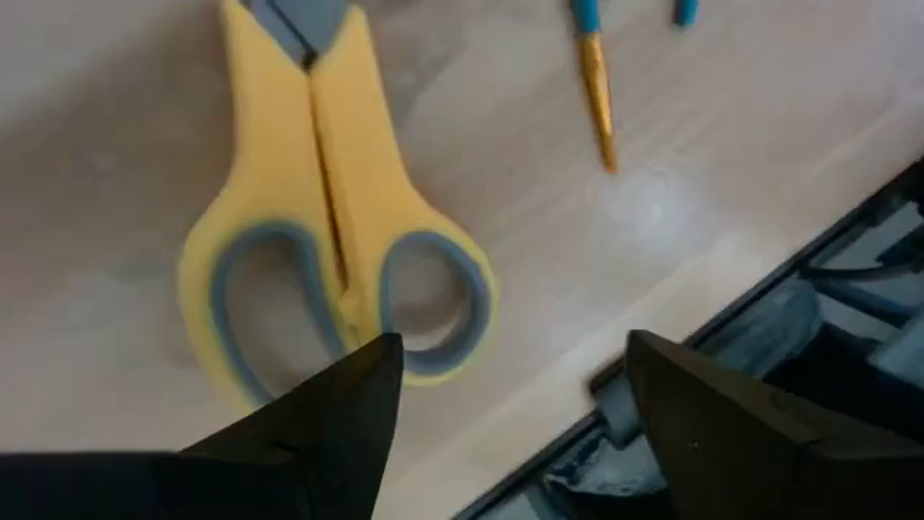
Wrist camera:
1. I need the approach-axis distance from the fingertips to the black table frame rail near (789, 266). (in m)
0.100 metres
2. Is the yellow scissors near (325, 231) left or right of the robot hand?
Left
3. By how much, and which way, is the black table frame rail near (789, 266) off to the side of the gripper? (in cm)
Right by 13.5 centimetres
